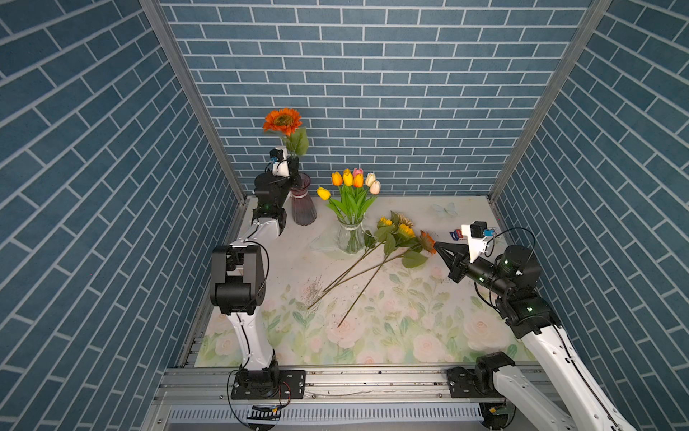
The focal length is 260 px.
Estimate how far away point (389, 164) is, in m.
1.122
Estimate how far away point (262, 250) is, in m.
0.623
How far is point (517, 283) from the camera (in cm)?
52.4
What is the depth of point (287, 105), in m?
0.937
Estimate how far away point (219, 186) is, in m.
1.092
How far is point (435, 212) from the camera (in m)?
1.189
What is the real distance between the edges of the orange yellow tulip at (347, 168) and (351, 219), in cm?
18.2
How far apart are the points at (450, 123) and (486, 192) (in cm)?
45.7
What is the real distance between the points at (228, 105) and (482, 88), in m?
0.879
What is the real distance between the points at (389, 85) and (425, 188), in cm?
51.6
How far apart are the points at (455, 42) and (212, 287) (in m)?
0.917
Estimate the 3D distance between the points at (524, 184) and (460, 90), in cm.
46.6
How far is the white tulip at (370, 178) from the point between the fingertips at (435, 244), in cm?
31.2
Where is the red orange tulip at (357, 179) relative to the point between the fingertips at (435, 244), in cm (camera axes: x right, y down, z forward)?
-20.4, -19.2, 15.2
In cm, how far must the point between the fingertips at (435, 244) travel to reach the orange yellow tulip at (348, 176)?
35.4
